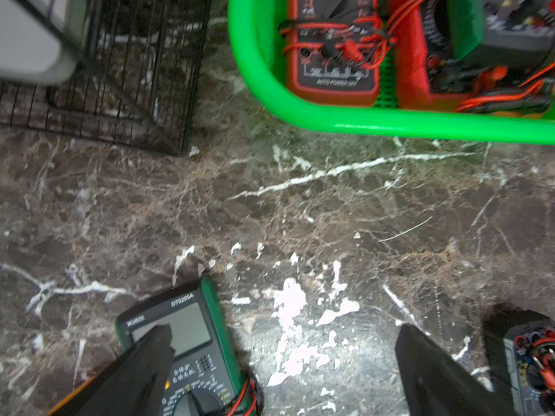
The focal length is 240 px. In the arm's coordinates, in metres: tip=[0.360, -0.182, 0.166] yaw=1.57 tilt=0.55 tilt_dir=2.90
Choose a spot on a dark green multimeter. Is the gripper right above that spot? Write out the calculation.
Dark green multimeter: pixel (204, 382)
Where the gripper would land: (262, 264)
Error right in the image ≈ -0.052 m
Error up in the image ≈ -0.091 m
Image right, in the arm's axes = (cos(yaw), sin(yaw)) = (cos(1.57), sin(1.57)) = (0.001, 1.000)
Image up, in the arm's axes = (-sin(yaw), cos(yaw)) = (-1.000, 0.001)
Move = error right × image right + error up × image up = -0.052 × (0.001, 1.000) + (-0.091) × (-1.000, 0.001) = (0.091, -0.052) m
Target = tip + move = (0.360, -0.182) + (0.091, -0.052) = (0.451, -0.234) m
Distance to move = √(0.091² + (-0.052)²) = 0.105 m
Lined up (within 0.02 m)? 0.105 ≥ 0.02, so no
